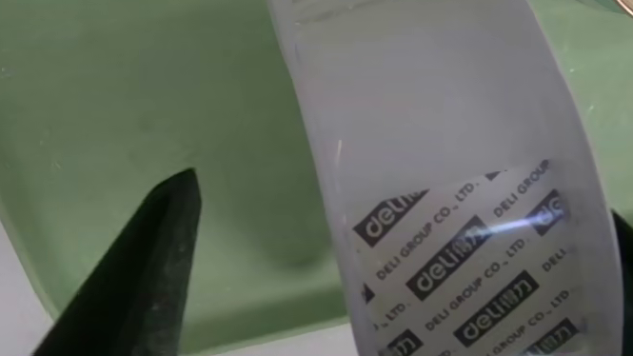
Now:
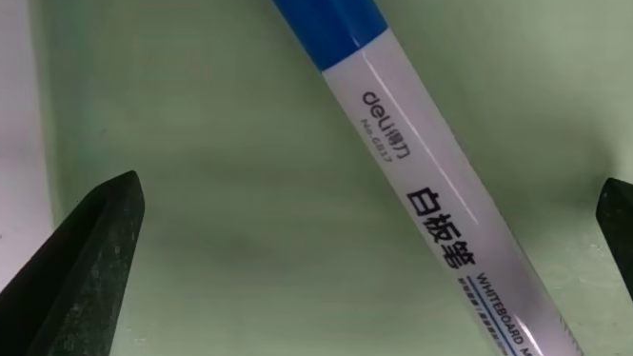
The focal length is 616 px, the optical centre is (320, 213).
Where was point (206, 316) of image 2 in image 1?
[48, 24]
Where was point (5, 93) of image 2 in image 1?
out of view
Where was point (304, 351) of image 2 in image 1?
[149, 30]
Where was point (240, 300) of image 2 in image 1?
out of view
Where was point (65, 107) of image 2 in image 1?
out of view
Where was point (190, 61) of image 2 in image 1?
out of view
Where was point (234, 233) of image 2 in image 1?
out of view
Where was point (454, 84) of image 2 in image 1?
out of view
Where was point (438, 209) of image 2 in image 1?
out of view
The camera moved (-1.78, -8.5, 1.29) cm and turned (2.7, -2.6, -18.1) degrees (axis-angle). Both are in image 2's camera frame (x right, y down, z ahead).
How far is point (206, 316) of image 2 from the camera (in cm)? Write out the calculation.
Same point in image 1: (48, 24)
Lens distortion: small
Corrected for the turn = (48, 24) rotated by (-2.7, 2.6, 18.1) degrees = (149, -10)
Parallax in y = -10 - 316 = -326 px
Pixels from centre = -10 - 213 = -223 px
Depth = (focal length * move down - pixels from centre * move ahead) / parallax = (616 * (-8.5) - (-223) * 1.29) / (-326) = (-5236 - (-287.67)) / (-326) = -4948.33 / (-326) = 15.2 cm
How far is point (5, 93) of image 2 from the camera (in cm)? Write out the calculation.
Same point in image 1: out of view, so can't triangulate
Depth by eye: about 13.7 cm
